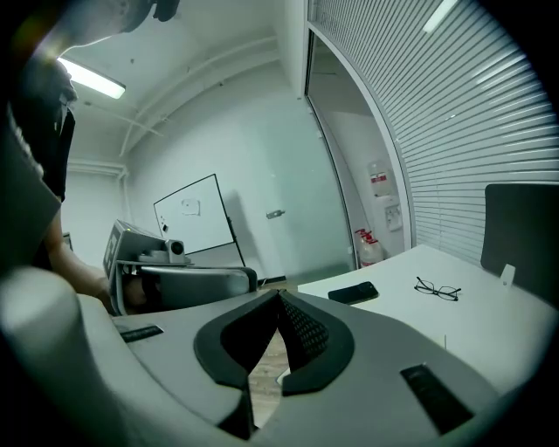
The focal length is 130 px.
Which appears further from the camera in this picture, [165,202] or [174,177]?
[174,177]

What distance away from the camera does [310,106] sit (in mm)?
1260

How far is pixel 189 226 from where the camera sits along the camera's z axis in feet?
5.025

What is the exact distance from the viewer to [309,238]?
4.863ft

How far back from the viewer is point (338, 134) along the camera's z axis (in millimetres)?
1511

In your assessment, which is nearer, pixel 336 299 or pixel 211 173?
pixel 336 299

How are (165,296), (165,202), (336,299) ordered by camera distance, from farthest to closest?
1. (165,202)
2. (336,299)
3. (165,296)

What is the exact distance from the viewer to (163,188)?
1793 mm

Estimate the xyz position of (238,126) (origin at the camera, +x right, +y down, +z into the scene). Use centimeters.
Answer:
(-59.7, -135.6, 159.4)

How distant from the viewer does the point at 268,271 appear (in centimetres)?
184.7

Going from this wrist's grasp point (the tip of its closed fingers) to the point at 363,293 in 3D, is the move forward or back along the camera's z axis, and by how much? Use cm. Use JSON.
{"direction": "forward", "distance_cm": 21.5}

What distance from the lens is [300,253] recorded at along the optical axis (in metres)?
1.519

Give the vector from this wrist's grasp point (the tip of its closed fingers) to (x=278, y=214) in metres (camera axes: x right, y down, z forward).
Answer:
(-0.014, -0.132, 1.368)

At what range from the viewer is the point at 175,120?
1632 millimetres

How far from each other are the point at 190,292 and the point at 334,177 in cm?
154.7

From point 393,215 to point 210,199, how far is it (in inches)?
88.38

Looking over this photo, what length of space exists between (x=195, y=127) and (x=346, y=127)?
2291 millimetres

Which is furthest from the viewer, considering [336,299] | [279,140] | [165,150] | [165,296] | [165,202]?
[165,150]

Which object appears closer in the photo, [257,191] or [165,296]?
[165,296]

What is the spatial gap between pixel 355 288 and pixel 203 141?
237.3 centimetres

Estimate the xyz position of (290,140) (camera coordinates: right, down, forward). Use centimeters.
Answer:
(11.7, -91.7, 135.0)

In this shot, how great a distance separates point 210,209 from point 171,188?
1.069 meters

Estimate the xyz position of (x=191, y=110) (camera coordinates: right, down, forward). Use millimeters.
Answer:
(-1506, -1896, 1598)

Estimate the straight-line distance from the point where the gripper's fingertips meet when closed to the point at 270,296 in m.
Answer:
0.011

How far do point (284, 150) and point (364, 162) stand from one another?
109.0 centimetres

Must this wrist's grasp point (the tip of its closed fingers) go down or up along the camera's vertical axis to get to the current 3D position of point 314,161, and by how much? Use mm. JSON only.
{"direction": "up", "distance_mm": 708}

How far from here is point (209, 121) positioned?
1.612m
